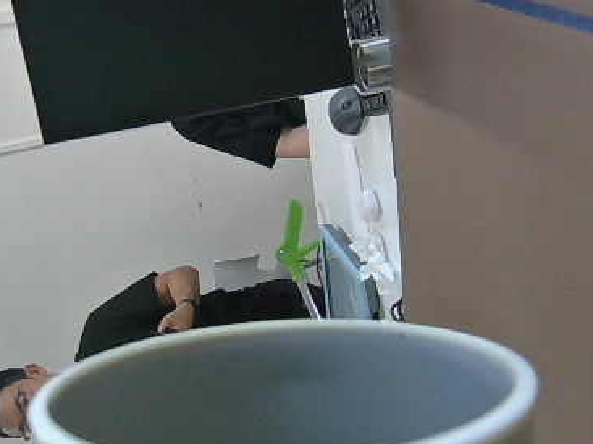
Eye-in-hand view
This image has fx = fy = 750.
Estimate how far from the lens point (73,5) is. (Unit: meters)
0.691 meters
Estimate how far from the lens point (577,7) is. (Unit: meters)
0.461 meters
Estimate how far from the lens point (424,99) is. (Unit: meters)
0.699 meters
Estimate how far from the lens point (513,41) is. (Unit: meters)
0.537 meters
